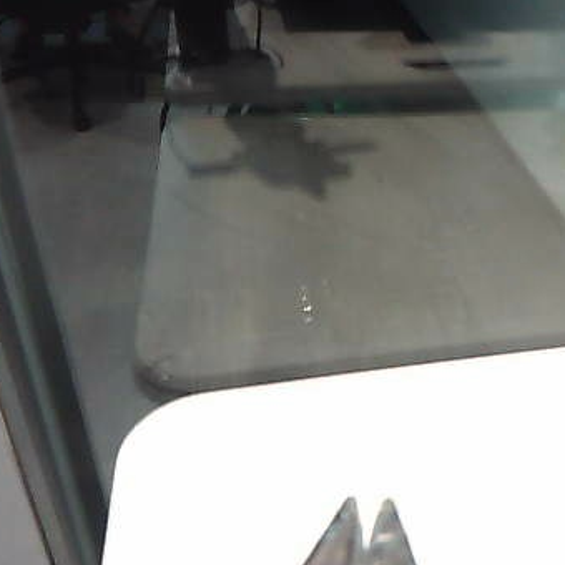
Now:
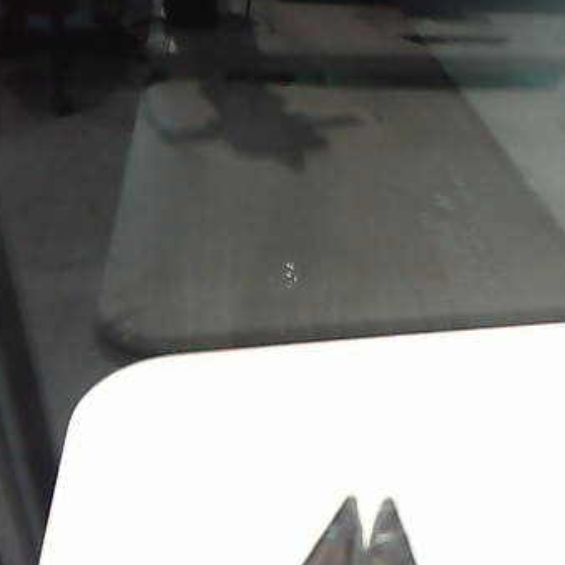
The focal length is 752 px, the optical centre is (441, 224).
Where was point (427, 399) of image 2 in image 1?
[433, 427]
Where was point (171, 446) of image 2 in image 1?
[207, 478]
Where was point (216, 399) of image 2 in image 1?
[245, 434]
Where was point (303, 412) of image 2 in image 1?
[321, 444]
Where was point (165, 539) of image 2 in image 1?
[206, 563]
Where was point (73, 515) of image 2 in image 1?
[126, 545]
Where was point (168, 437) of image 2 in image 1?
[204, 471]
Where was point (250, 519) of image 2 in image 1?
[278, 543]
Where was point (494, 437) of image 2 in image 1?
[492, 461]
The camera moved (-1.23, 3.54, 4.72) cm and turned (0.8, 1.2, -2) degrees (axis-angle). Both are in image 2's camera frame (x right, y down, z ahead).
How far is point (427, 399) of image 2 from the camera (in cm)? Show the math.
Same point in image 1: (433, 427)
Lens distortion: small
Without the rotation = (433, 427) rotated by (-0.8, -1.2, 2) degrees = (410, 438)
Disparity in y = 438 - 399 = 39 px
Pixels from centre = 438 - 224 = 214 px
Depth = (focal length × move down - pixels from centre × move ahead) / disparity = (752 × 3.54 - 214 × 4.72) / 39 = (2662.08 - 1010.08) / 39 = 1652 / 39 = 42.4 cm
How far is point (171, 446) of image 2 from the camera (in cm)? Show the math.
Same point in image 1: (207, 478)
Lens distortion: small
Without the rotation = (207, 478) rotated by (-0.8, -1.2, 2) degrees = (179, 483)
Disparity in y = 483 - 446 = 37 px
Pixels from centre = 483 - 224 = 259 px
Depth = (focal length × move down - pixels from centre × move ahead) / disparity = (752 × 3.54 - 259 × 4.72) / 37 = (2662.08 - 1222.48) / 37 = 1439.6 / 37 = 38.9 cm
